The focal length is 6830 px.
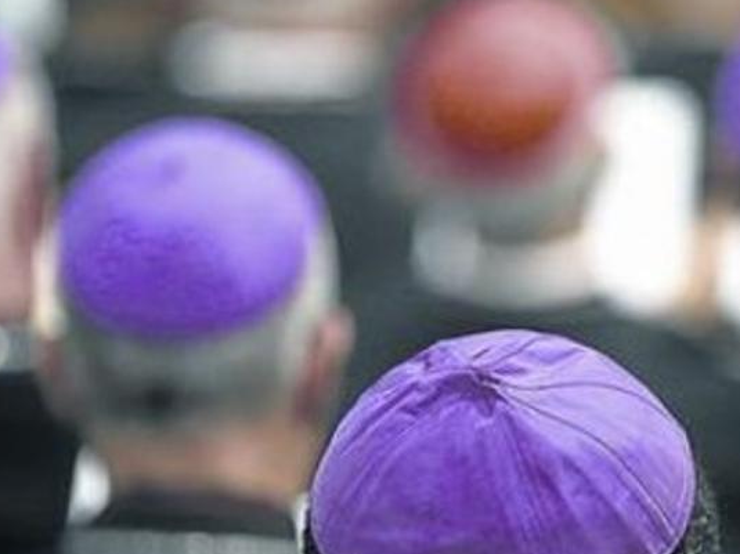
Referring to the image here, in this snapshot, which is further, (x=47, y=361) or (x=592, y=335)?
(x=592, y=335)

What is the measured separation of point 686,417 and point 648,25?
9163mm

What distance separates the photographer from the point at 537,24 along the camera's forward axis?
29.8 feet

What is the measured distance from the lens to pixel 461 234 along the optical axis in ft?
30.6

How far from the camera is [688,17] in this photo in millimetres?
12959

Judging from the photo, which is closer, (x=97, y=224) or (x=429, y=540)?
(x=429, y=540)

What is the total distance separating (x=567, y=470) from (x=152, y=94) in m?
8.73

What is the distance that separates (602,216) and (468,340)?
730 cm

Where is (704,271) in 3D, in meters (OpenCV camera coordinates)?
(0.54, -0.01, 10.95)

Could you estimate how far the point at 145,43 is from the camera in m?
14.6

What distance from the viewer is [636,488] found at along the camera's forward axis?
398 cm

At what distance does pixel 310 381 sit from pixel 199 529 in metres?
0.45

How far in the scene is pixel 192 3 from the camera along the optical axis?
14.8m

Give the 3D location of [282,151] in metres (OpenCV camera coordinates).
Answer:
(-0.15, -0.22, 11.69)

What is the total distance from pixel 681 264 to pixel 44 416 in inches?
164

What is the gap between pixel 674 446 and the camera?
4.07 metres

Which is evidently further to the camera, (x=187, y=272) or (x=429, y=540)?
(x=187, y=272)

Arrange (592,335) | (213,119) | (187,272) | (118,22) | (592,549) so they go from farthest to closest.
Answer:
(118,22)
(213,119)
(592,335)
(187,272)
(592,549)

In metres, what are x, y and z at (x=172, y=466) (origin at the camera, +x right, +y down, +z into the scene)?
(-0.17, 0.16, 5.91)

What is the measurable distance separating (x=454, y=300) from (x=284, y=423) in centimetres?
302

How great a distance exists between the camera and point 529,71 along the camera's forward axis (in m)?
9.08

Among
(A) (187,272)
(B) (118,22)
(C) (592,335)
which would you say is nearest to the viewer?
(A) (187,272)

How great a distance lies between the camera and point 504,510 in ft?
13.1
